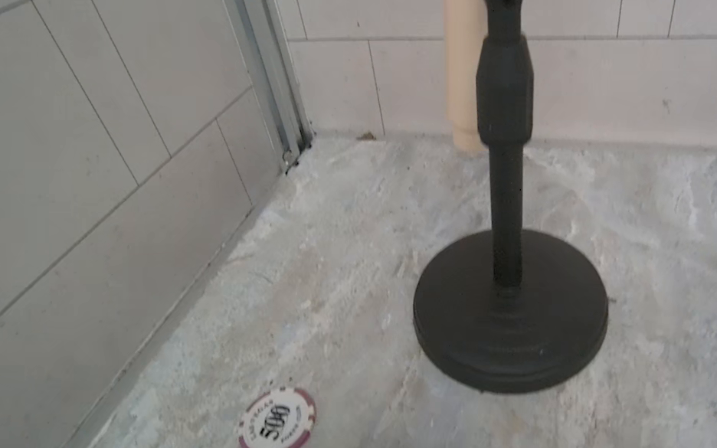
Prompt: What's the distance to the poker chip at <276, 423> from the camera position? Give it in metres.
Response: Approximately 0.271 metres.

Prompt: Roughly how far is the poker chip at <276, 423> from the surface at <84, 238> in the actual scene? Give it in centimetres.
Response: Approximately 16.1 centimetres.

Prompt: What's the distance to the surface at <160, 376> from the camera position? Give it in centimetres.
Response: Approximately 32.2 centimetres.

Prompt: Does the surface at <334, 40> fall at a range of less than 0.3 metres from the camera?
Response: No.

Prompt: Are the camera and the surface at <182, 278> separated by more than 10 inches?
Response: Yes.

